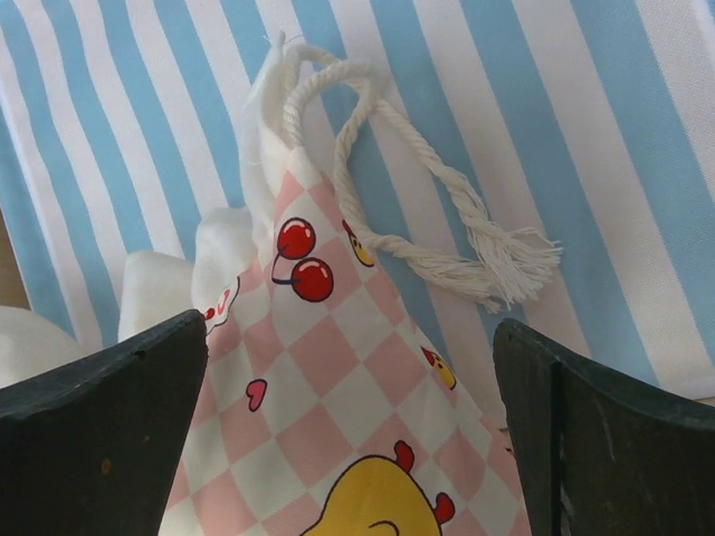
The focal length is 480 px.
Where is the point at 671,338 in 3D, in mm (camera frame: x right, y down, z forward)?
(122, 28, 182)

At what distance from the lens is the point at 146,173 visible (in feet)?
0.962

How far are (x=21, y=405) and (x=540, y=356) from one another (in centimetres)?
10.0

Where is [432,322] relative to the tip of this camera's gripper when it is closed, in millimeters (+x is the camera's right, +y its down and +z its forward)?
(38, 8, 75)

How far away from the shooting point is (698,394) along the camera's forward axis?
0.179 m

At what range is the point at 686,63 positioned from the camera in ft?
0.561

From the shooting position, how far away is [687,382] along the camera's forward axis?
18.1 cm

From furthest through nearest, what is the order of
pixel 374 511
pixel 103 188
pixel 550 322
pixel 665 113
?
pixel 103 188, pixel 550 322, pixel 665 113, pixel 374 511

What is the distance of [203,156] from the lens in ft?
0.914

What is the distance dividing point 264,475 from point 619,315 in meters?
0.149

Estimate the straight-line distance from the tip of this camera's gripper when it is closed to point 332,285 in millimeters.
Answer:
15

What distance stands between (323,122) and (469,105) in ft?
0.243

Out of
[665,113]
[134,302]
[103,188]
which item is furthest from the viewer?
[103,188]

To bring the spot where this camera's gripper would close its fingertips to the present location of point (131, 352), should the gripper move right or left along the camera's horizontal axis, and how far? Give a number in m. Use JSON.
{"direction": "left", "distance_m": 0.050}

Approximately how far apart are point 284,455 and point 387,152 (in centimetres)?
14.9

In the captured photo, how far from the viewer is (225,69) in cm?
26.8

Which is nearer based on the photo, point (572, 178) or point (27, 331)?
point (572, 178)

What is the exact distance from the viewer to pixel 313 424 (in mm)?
130

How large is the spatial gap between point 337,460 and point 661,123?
168mm

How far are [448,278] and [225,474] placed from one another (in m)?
0.130

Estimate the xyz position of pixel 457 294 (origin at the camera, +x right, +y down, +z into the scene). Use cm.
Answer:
(4.6, 1.2, 21.9)

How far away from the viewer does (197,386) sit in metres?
0.139

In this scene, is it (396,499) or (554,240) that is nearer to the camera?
(396,499)

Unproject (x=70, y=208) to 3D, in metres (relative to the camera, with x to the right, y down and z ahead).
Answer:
(-0.186, -0.039, 0.313)

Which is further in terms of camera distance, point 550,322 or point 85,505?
point 550,322

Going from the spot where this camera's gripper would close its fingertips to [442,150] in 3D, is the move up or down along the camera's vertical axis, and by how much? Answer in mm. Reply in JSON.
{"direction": "up", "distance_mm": 71}

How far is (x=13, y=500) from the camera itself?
69 mm
